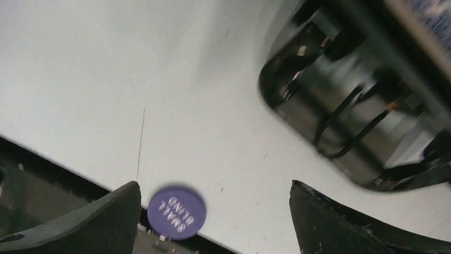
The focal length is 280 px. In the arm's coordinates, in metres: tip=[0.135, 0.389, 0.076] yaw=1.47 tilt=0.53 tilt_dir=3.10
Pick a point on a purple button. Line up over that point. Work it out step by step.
Purple button: at (176, 209)
Going straight down, the gripper lands at: (218, 149)
Offset right in the image: about -0.034 m
Offset up in the image: about -0.051 m
Image right, in the arm's axes = (cos(yaw), sin(yaw)) = (cos(1.47), sin(1.47)) = (0.101, 0.995)
Image up, in the arm's axes = (-sin(yaw), cos(yaw)) = (-0.995, 0.101)
Move = offset right * image right + offset up * image up = -0.034 * (0.101, 0.995) + (-0.051) * (-0.995, 0.101) = (0.047, -0.039) m
New position = tip + move = (0.135, 0.389) + (0.047, -0.039) = (0.182, 0.350) m
Distance to move = sqrt(0.047^2 + (-0.039)^2) = 0.061 m
Lined up already (within 0.02 m)? 0.061 >= 0.02, so no
